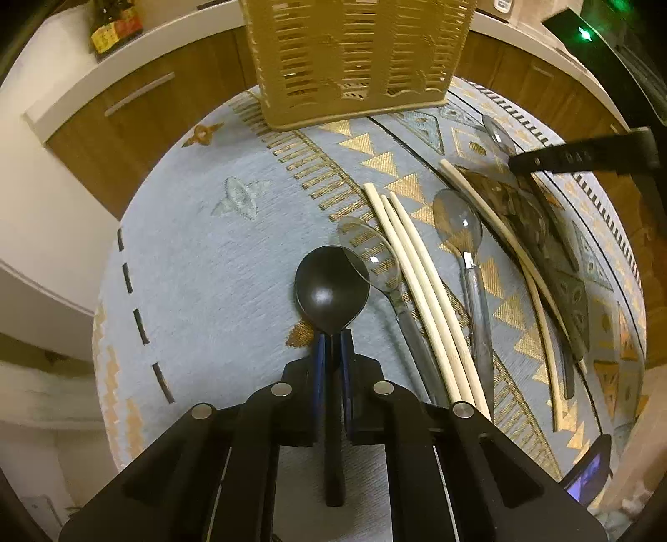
From the viewpoint of this photo, the tan slotted utensil basket seen at column 354, row 58 is 5 inches away.
Relative to the camera, the black spoon seen at column 331, row 287 sits at a depth of 5 inches.
As the crow flies, the tan slotted utensil basket seen at column 354, row 58 to the black spoon seen at column 331, row 287 is 7 inches.
In the depth comparison of point column 347, row 151 and point column 457, row 411, the closer one is point column 457, row 411.
Comparing point column 349, row 161 with point column 368, row 319, the nearer to the camera is point column 368, row 319.
Relative to the camera, point column 348, row 290 sits at a depth of 5 inches.
Point column 139, row 267 lies at roughly 6 inches from the camera.
Between point column 348, row 290 and point column 368, row 319, the distance is 1 inch.
